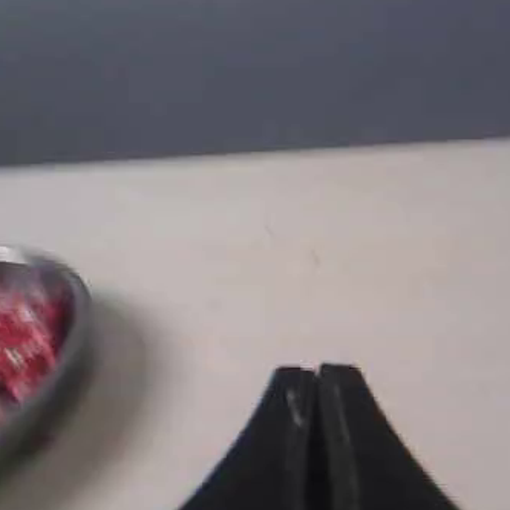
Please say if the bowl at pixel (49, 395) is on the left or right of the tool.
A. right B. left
B.
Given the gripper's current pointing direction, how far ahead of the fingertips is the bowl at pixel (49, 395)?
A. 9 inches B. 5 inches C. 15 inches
A.
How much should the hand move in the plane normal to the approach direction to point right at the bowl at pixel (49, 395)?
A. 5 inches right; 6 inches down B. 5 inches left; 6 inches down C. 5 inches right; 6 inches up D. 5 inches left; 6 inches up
B.
